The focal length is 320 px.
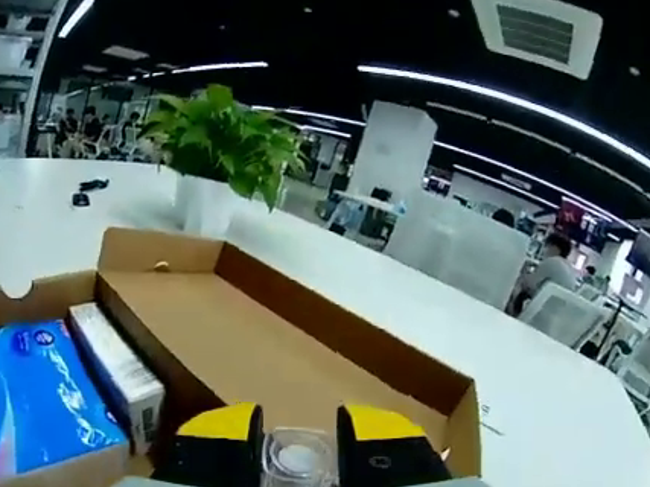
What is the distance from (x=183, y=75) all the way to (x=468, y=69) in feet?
14.34

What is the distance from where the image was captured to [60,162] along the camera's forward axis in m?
1.08

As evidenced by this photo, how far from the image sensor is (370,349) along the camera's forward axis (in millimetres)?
270

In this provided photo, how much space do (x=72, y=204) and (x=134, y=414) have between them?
70.6cm

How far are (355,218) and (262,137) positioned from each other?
3.69 meters

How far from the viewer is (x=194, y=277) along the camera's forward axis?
1.023ft

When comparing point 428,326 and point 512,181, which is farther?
point 512,181

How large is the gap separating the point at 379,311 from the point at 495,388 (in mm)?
260

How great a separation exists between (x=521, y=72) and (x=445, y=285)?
2803mm

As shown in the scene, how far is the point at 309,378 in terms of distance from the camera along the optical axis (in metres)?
0.21

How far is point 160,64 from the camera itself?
4.31 m

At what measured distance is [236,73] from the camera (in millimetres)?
4624

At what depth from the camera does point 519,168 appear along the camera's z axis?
4.40 meters

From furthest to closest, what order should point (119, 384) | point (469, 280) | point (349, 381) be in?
point (469, 280), point (349, 381), point (119, 384)

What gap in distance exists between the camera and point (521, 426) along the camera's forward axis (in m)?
0.33

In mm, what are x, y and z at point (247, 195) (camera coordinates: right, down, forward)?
(-160, -101, 652)

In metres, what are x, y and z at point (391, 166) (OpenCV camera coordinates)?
(1.114, -1.261, 5.102)

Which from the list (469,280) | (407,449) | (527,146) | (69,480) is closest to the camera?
(407,449)

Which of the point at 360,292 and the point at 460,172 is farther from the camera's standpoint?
the point at 460,172

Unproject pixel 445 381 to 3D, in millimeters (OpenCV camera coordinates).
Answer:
(104, 113, 239)

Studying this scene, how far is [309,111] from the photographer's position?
4.88 metres

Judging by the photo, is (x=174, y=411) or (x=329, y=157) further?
(x=329, y=157)

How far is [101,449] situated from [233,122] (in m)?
0.63
